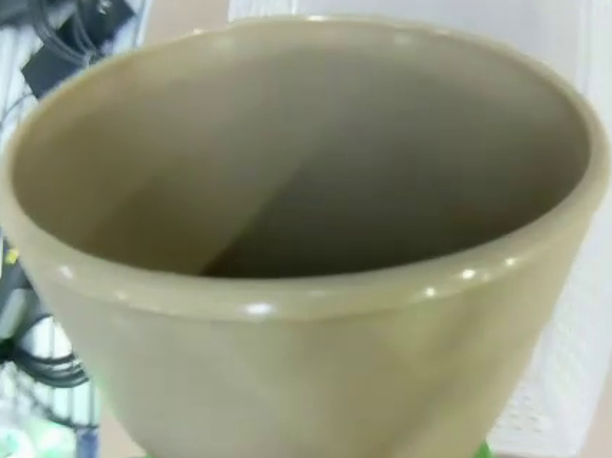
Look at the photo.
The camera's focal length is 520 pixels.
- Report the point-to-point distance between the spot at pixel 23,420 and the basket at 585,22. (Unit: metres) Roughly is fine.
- 0.70 m
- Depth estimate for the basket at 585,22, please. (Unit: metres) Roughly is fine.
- 0.29 m
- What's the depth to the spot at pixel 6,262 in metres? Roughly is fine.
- 0.50 m
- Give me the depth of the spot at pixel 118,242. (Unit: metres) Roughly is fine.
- 0.10 m
